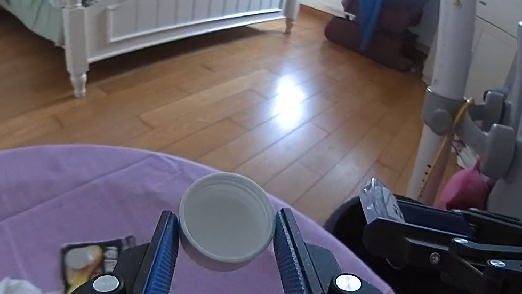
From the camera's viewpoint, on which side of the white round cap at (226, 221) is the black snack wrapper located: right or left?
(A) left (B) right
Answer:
(A)
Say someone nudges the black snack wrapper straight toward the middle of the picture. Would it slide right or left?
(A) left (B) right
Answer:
(B)
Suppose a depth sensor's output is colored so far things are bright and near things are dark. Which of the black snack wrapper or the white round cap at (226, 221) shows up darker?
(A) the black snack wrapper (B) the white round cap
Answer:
(B)
